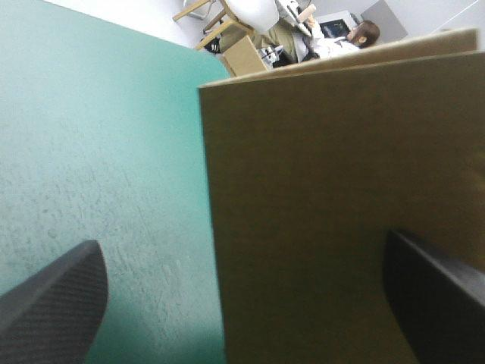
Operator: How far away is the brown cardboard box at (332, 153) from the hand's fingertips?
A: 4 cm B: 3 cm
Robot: A: 4 cm
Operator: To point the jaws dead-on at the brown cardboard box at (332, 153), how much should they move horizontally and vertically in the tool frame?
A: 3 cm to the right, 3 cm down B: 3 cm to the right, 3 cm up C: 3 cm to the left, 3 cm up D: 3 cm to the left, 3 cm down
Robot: B: 3 cm to the right, 3 cm up
